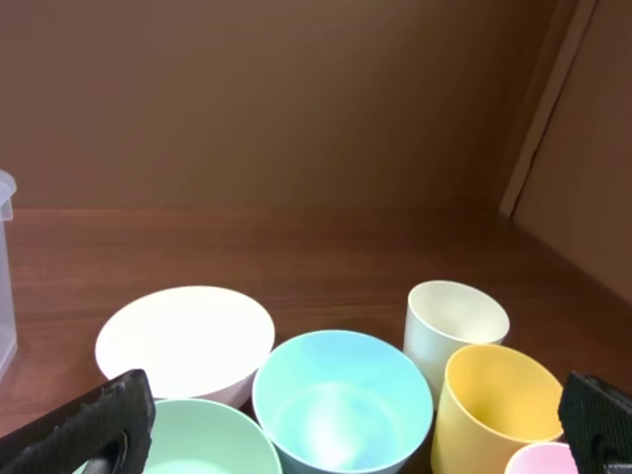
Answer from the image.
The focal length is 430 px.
gripper lateral delta to the pink bowl seen at (543, 453) ... right by 92 millimeters
gripper advance needed to reach the light blue bowl seen at (342, 400) ... 177 millimeters
forward end effector travel left to the pink bowl seen at (543, 453) ... 84 millimeters
Tool tip up/down in camera frame to the pink bowl seen at (543, 453) ... down
TCP vertical move in camera frame for the light blue bowl seen at (342, 400) ... down
